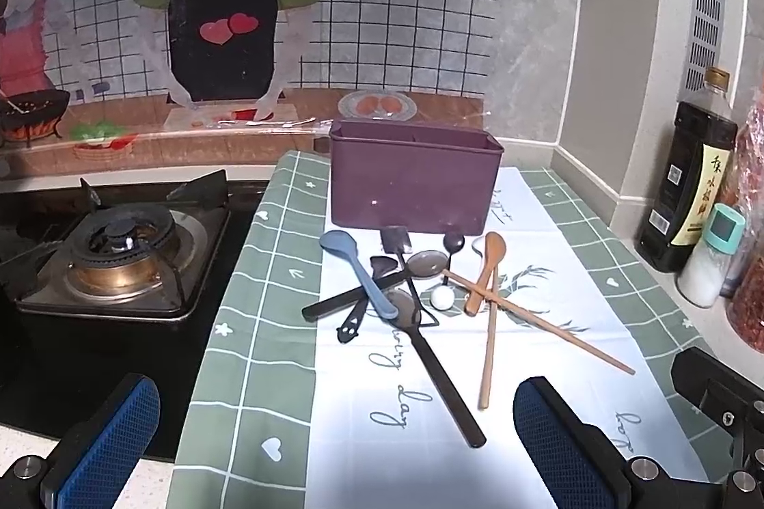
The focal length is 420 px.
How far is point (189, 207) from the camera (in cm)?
49.0
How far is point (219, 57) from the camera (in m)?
0.555
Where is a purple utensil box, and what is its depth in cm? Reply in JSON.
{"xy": [421, 177], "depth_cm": 43.7}
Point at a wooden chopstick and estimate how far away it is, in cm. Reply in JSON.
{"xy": [486, 294], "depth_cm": 36.4}
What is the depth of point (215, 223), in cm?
46.0
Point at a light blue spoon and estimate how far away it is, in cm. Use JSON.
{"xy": [334, 242], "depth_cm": 44.0}
